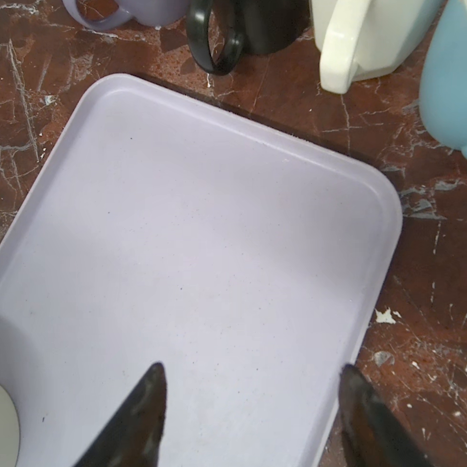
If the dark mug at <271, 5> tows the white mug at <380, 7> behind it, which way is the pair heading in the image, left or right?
Left.
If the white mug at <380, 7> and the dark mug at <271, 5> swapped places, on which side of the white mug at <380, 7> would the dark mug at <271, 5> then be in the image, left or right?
Right.
